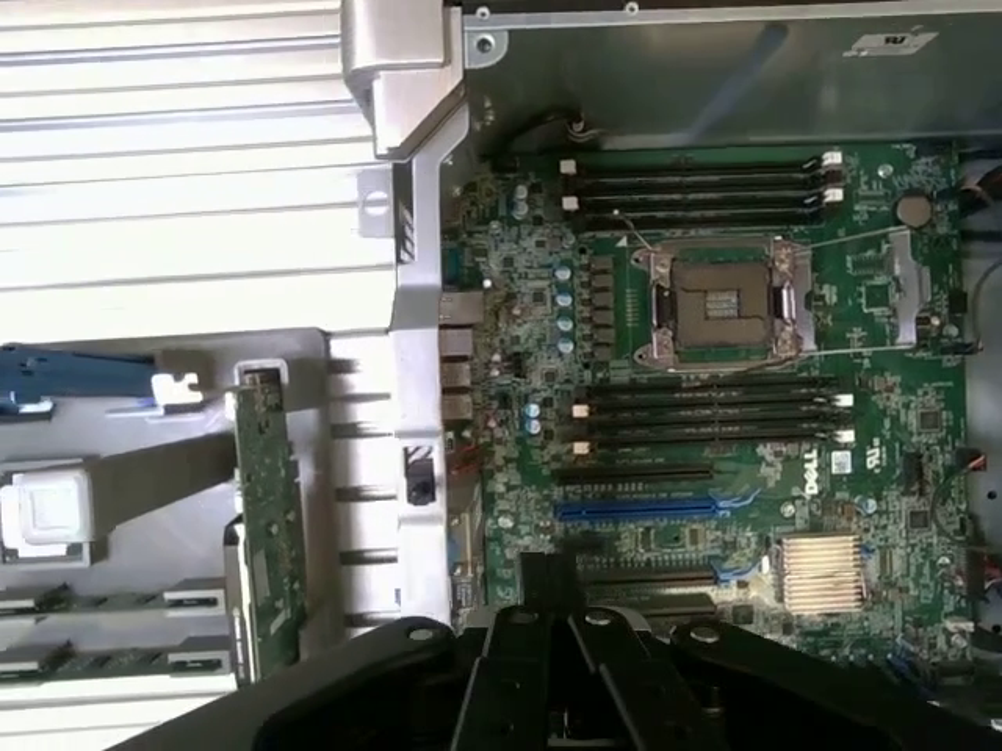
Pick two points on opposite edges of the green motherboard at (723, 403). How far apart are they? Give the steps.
Real span ≈ 28.7 cm
Edge pixels: (471, 407), (963, 400)
Apparent span = √((963 - 471)² + (407 - 400)²) = 492 px
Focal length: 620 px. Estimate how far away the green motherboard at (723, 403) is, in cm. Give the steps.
Depth = focal length · real span / apparent span = 620 · 28.7 / 492 = 36.2 cm
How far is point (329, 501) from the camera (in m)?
0.380
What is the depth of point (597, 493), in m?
0.358
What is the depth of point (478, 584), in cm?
33.2
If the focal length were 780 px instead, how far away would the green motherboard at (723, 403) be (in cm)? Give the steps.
Depth = focal length · real span / apparent span = 780 · 28.7 / 492 = 45.5 cm
